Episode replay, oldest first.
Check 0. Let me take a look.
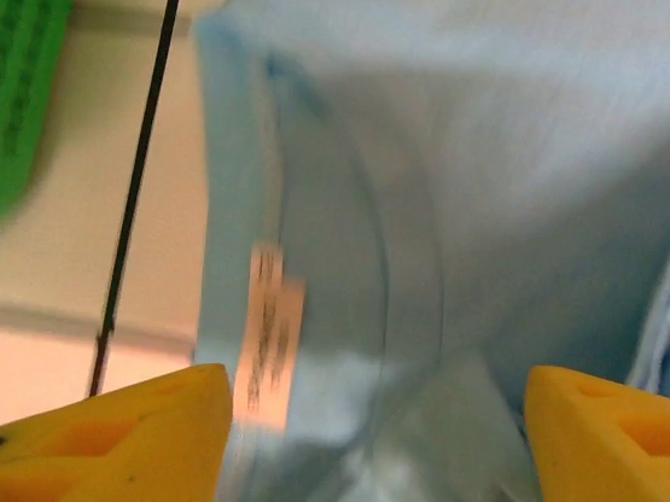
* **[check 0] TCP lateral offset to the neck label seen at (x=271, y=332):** Left 0.03 m
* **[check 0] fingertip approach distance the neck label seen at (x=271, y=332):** 0.04 m
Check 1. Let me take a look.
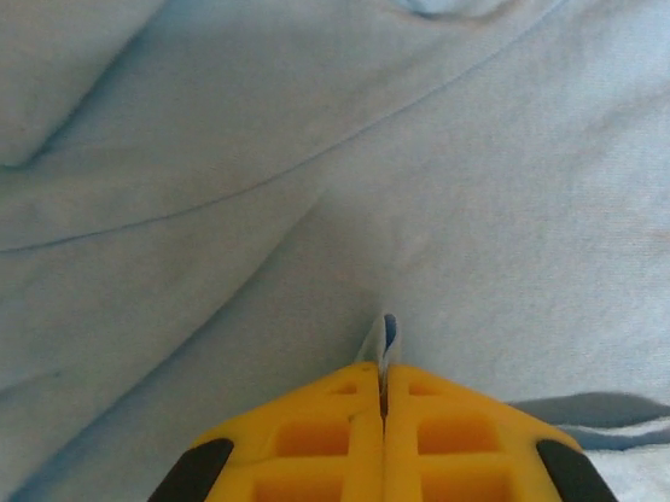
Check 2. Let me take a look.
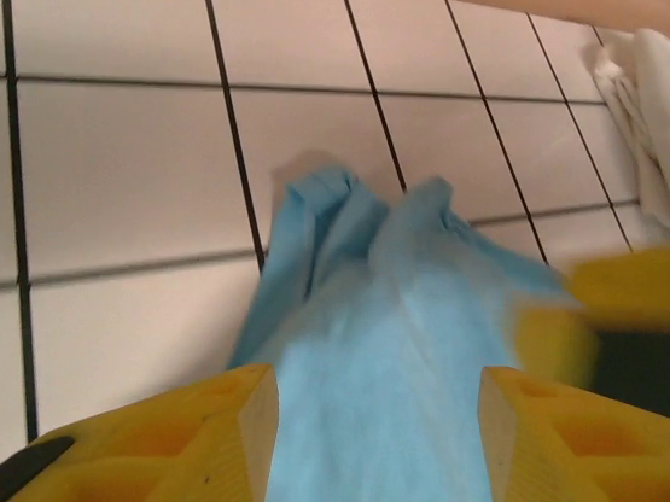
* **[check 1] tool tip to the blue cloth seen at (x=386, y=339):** 0.01 m
